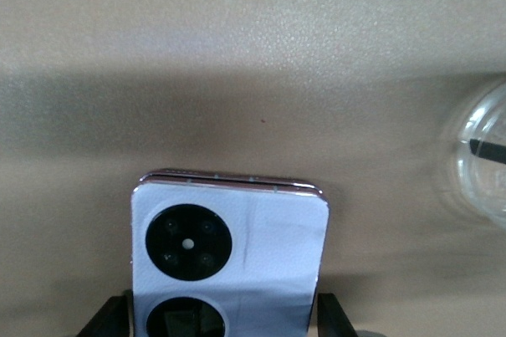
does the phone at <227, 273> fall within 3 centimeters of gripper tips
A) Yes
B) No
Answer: B
